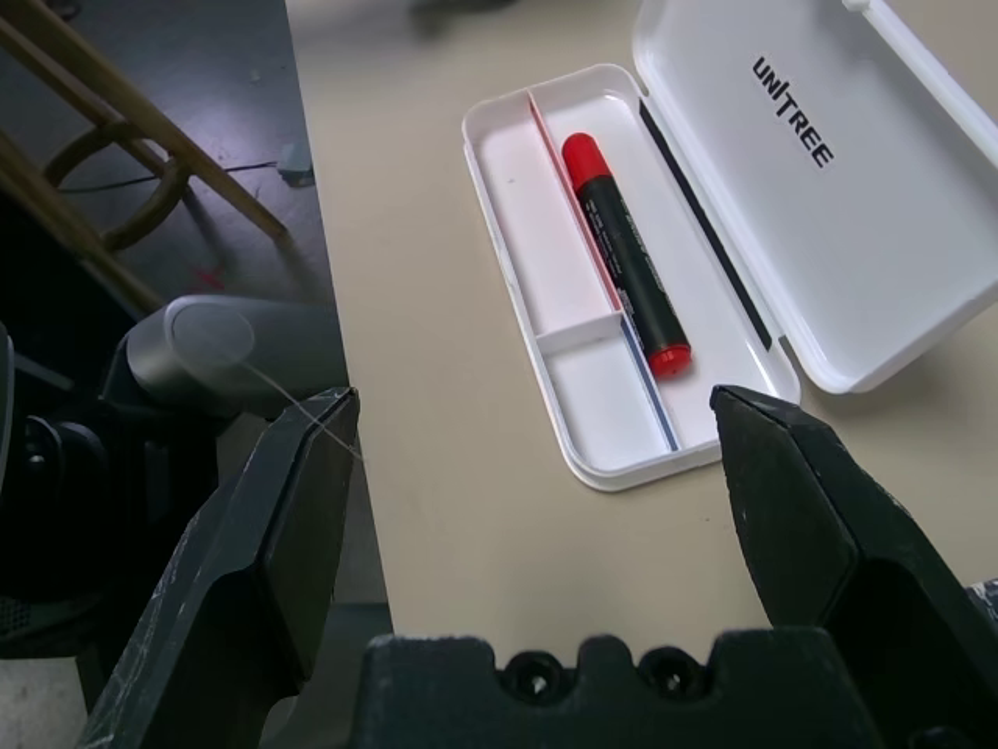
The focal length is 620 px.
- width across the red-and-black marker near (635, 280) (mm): 17
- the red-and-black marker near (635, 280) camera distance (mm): 240
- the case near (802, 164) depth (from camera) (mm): 210
